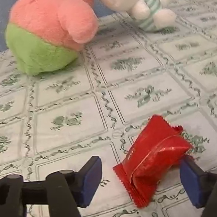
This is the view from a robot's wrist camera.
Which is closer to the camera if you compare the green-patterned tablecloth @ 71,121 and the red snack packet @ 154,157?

The red snack packet.

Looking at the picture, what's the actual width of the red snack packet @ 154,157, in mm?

Approximately 34 millimetres.

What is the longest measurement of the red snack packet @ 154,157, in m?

Approximately 0.066 metres.

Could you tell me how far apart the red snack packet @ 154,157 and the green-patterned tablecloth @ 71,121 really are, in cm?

Approximately 13.0 centimetres.

